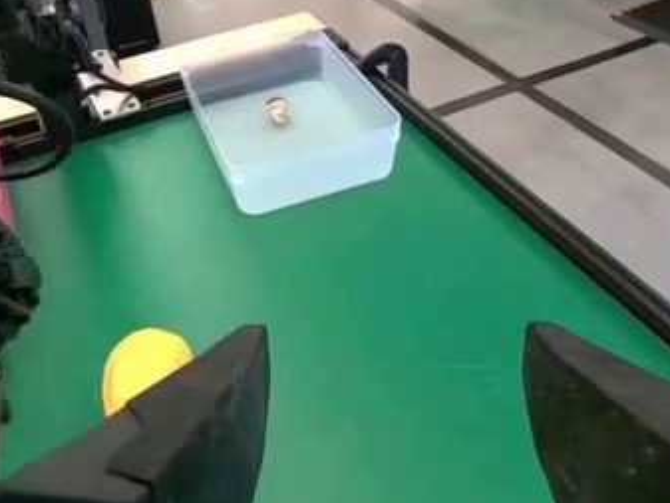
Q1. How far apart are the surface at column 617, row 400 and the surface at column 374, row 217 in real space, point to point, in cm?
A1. 59.4

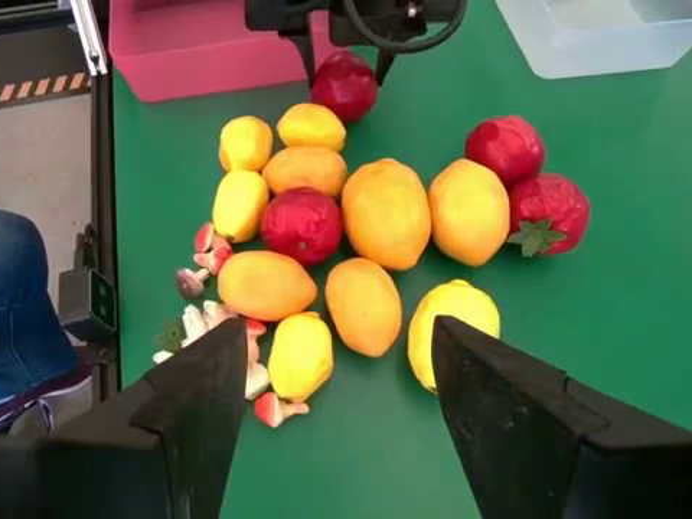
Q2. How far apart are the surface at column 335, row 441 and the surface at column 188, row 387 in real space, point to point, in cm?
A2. 32.1

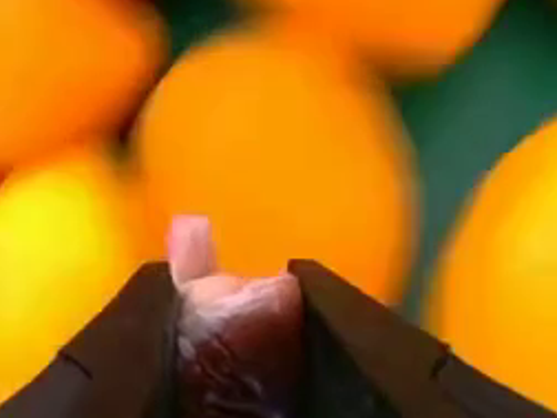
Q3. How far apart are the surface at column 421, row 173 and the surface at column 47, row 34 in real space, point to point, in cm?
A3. 10.8

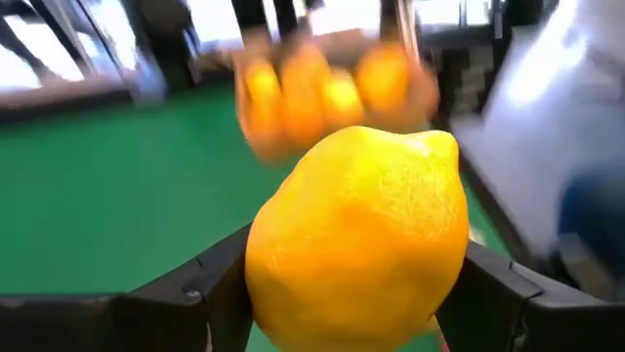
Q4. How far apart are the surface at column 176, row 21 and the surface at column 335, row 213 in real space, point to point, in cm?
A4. 50.9

